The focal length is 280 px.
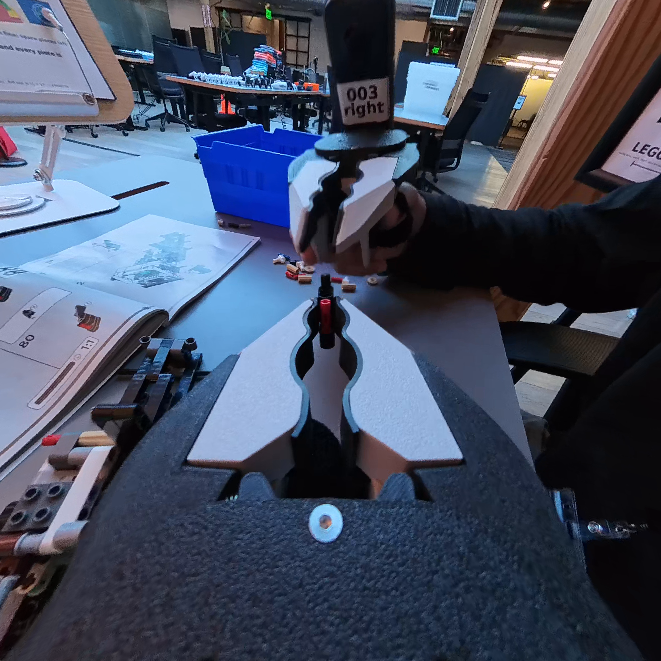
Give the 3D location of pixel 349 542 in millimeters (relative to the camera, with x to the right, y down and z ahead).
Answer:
(3, 36, 47)

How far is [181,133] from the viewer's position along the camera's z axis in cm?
414.7

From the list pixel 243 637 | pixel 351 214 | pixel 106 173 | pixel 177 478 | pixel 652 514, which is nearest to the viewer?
pixel 243 637

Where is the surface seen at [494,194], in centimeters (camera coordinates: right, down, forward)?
(212.2, -175.3, 357.9)

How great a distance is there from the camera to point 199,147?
383mm

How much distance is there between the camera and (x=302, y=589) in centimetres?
4.2

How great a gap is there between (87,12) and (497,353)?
0.63 metres

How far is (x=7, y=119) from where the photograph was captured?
285 mm

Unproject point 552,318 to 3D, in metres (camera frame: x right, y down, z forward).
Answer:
(1.284, -0.071, 1.602)

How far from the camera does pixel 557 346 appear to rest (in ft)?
1.18

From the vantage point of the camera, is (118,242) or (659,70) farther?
(659,70)

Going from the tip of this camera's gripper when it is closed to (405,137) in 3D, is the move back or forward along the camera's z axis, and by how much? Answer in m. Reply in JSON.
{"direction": "forward", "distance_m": 0.055}

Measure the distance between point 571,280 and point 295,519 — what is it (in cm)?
39.3

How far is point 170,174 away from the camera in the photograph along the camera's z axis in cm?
56.9

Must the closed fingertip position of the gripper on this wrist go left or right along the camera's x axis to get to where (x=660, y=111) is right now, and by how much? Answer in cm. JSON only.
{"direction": "right", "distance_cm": 44.7}

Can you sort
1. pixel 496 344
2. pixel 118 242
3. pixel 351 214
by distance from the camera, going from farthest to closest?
1. pixel 118 242
2. pixel 496 344
3. pixel 351 214

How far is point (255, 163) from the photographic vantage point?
37.9 cm

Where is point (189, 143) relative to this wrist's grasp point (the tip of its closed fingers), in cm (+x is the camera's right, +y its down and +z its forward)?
(-190.3, -251.0, 358.2)

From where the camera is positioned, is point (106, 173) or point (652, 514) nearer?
point (652, 514)

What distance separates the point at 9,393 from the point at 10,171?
361.4cm

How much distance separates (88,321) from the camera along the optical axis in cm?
21.2

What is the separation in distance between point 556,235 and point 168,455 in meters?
0.40

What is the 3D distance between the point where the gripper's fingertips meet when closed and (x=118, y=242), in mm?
337

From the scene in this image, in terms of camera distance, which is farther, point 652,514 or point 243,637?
point 652,514

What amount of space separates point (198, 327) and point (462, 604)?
26.0 cm

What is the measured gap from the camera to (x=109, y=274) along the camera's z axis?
288 millimetres

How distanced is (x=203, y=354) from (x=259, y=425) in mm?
184
